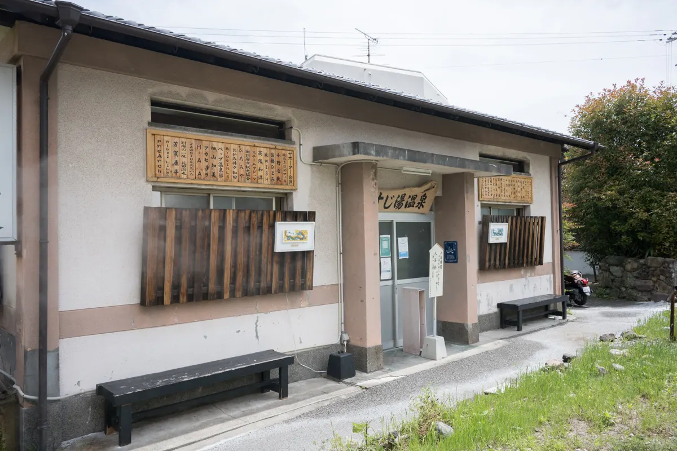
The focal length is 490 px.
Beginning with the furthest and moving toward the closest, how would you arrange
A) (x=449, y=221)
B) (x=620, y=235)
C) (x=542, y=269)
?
1. (x=620, y=235)
2. (x=542, y=269)
3. (x=449, y=221)

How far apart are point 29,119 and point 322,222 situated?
376 centimetres

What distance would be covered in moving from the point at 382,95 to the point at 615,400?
4.75 m

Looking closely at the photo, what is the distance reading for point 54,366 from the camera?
4.70 m

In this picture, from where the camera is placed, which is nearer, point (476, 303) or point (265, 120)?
point (265, 120)

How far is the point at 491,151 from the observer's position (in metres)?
10.0

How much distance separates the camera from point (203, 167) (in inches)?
227

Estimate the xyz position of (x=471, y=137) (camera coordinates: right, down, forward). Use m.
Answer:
(2.59, -1.71, 9.46)

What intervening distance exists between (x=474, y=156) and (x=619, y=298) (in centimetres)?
809

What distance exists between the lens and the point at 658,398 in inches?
204

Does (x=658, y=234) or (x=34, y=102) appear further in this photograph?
(x=658, y=234)

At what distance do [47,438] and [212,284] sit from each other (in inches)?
85.5

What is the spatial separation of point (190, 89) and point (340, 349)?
4.11 m

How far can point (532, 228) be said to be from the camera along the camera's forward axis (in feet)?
35.2

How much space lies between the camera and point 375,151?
660 cm

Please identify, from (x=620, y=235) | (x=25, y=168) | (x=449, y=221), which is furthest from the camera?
(x=620, y=235)

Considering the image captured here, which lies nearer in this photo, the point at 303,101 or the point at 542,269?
the point at 303,101

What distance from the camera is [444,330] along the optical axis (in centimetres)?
918

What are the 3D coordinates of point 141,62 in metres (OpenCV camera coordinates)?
(-2.18, -1.81, 5.37)

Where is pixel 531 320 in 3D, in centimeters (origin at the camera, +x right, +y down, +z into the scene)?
(432, 213, 1090)

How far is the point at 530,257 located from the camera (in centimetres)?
1070

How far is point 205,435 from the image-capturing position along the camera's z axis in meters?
4.93

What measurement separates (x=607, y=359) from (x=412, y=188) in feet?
12.7
